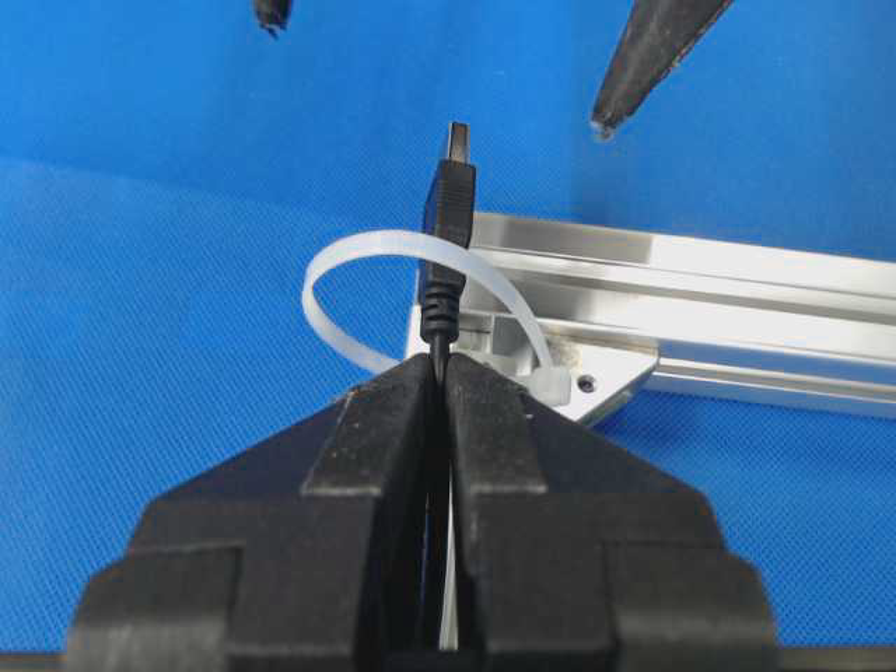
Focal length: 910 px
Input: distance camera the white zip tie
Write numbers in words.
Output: Nineteen centimetres.
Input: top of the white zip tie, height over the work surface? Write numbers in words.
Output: Eight centimetres.
